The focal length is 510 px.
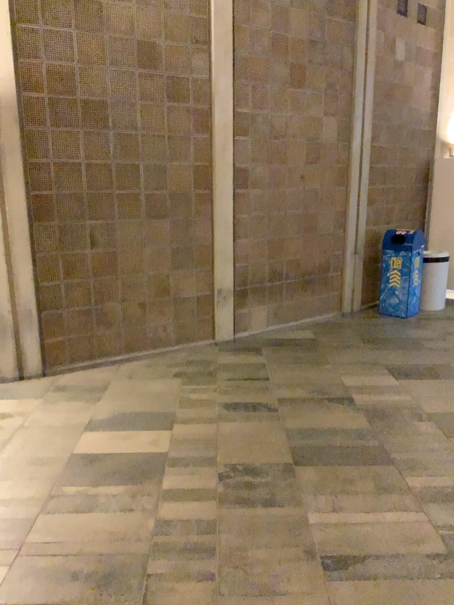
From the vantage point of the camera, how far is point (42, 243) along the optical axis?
423cm

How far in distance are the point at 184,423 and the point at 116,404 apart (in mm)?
627

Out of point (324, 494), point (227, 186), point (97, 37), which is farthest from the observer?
point (227, 186)

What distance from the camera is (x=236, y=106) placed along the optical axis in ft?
16.1

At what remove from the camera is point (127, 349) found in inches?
190

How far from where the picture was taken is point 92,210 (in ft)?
14.4

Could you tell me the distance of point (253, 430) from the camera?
11.3ft

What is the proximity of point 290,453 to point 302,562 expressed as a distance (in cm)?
92

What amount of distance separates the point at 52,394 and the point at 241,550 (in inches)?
89.6

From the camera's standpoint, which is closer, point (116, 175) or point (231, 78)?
point (116, 175)

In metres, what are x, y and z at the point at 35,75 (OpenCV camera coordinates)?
(-1.49, -1.72, 3.96)

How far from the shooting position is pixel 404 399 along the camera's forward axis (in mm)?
3844

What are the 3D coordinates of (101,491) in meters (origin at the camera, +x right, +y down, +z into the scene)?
(-0.68, 1.06, 2.75)

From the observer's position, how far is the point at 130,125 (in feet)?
14.5

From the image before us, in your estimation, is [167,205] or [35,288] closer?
[35,288]

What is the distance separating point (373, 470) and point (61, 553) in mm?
1730

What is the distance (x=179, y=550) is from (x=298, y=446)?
1144 mm

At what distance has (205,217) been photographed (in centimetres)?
495

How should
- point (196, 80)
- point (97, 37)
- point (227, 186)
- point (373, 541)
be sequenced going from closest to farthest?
point (373, 541), point (97, 37), point (196, 80), point (227, 186)

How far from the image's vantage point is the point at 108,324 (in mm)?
4672

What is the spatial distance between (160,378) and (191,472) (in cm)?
150

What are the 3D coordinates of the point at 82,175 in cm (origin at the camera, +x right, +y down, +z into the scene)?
(-122, -103, 429)

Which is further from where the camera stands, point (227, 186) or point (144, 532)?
point (227, 186)
